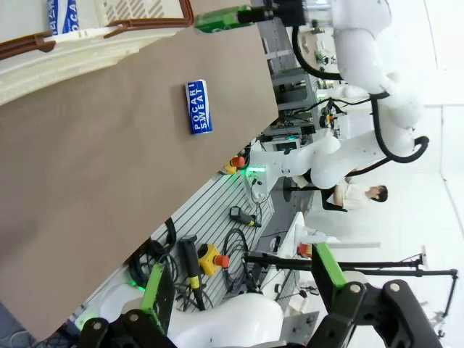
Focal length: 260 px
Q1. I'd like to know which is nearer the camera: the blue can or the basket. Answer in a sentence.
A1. The basket is nearer the lens.

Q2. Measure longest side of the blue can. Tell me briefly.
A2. Probably 13.3 cm.

